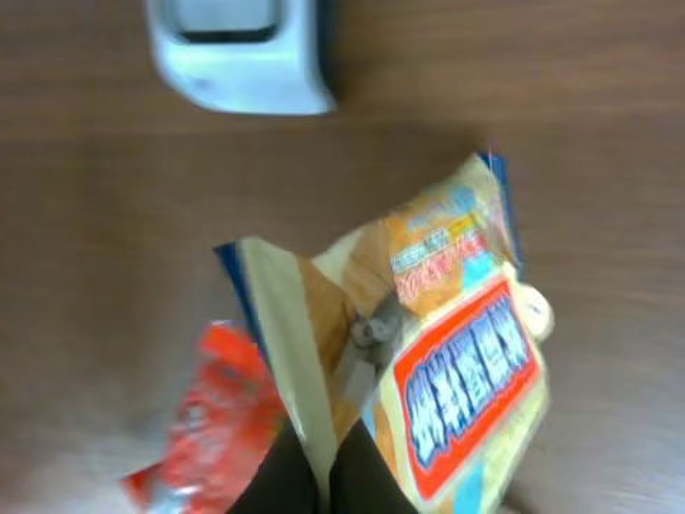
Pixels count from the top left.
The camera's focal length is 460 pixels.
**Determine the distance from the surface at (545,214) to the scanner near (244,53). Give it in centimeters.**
18.6 centimetres

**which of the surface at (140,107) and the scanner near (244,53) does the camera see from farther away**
The surface at (140,107)

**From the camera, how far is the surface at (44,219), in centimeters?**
38.7 centimetres

